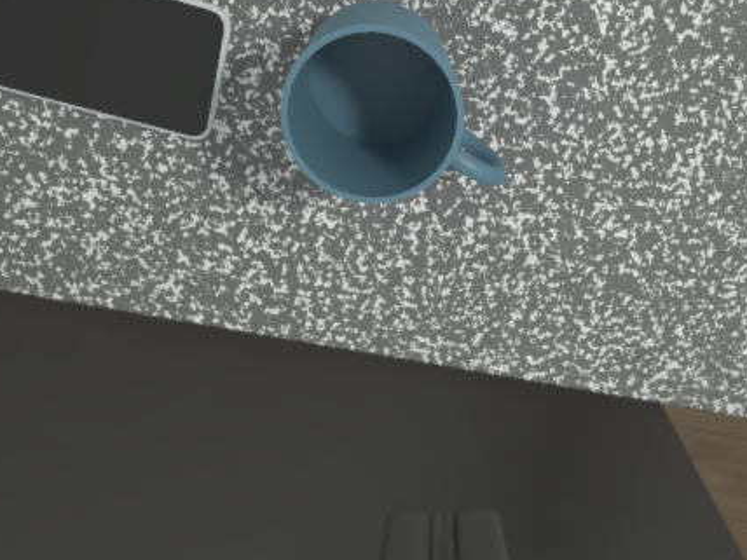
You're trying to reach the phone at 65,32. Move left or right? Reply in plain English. To center on the phone at 65,32, the arm must translate left.
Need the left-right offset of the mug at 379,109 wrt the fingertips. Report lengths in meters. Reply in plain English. The TCP must translate sideways to align with the mug at 379,109, by 0.028 m to the left.
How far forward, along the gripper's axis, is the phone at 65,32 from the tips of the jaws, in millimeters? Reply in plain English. The phone at 65,32 lies ahead of the gripper tips, along the gripper axis, by 281 mm.
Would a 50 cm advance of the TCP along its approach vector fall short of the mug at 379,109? no
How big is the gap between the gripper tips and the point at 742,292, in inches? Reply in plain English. The point at 742,292 sits 15.1 in from the gripper's fingertips.
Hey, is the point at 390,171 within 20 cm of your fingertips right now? no
